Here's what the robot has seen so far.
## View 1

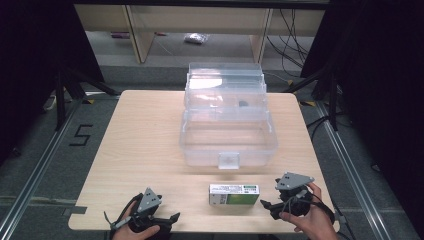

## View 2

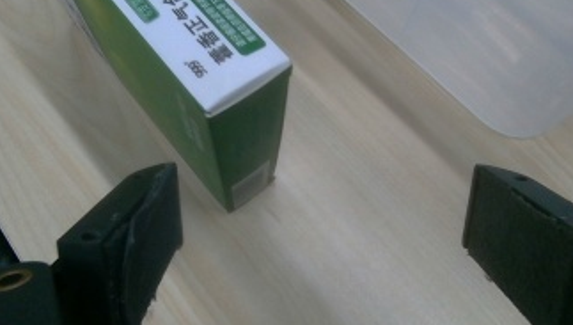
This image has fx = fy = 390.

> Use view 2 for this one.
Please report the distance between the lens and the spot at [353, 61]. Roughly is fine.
Maybe 0.22m.
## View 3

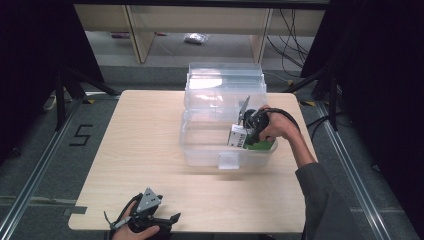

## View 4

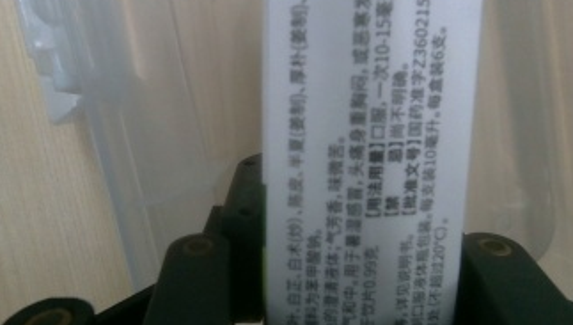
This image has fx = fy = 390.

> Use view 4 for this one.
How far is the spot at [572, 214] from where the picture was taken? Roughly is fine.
Approximately 0.22m.
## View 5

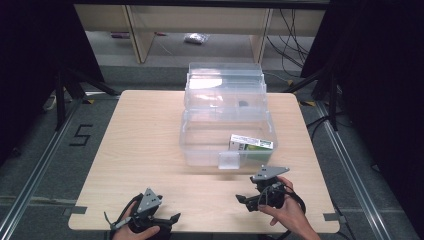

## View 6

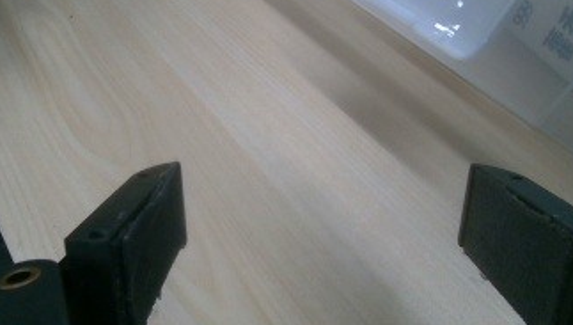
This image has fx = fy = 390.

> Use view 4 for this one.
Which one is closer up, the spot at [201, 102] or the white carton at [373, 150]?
The white carton at [373, 150], it seems.
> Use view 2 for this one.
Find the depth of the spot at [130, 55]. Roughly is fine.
I'd say 0.13m.
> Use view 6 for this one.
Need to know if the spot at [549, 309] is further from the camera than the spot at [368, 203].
No.
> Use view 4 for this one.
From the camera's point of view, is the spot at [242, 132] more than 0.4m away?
No.
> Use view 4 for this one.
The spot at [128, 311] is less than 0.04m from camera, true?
No.
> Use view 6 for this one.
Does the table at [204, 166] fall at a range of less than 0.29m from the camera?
Yes.
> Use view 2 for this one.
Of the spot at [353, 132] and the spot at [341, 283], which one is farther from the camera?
The spot at [353, 132].
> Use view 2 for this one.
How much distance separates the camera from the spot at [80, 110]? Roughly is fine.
Close to 0.19m.
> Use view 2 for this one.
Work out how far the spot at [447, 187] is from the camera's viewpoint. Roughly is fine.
The spot at [447, 187] sits about 0.20m away.
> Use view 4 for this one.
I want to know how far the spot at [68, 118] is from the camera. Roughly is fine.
That's 0.19m.
